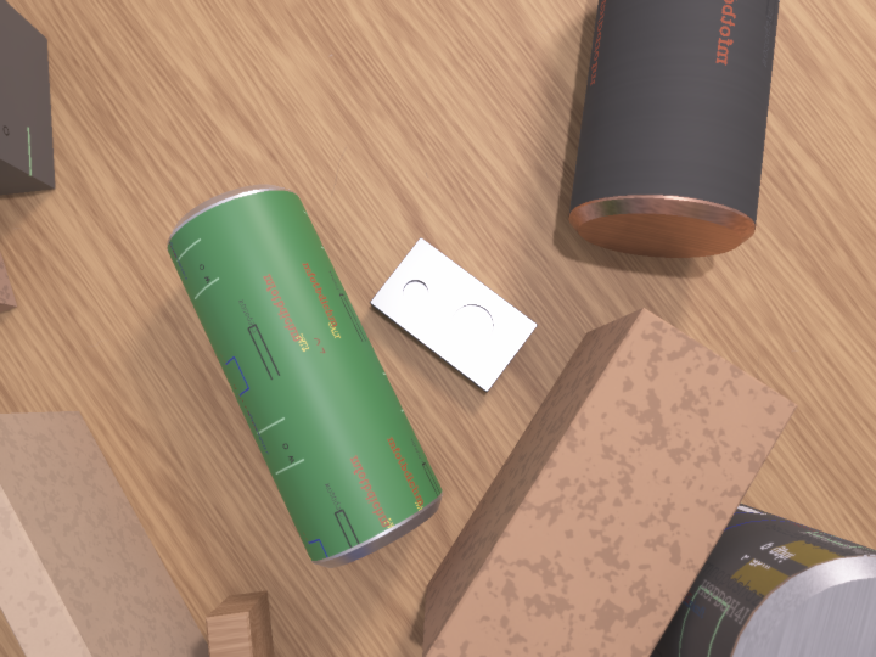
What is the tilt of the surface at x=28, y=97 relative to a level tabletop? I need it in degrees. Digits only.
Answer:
90
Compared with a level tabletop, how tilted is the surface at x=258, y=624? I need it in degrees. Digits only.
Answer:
90
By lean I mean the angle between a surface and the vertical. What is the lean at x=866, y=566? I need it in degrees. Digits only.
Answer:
45
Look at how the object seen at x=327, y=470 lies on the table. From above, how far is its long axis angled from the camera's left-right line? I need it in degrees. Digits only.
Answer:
64
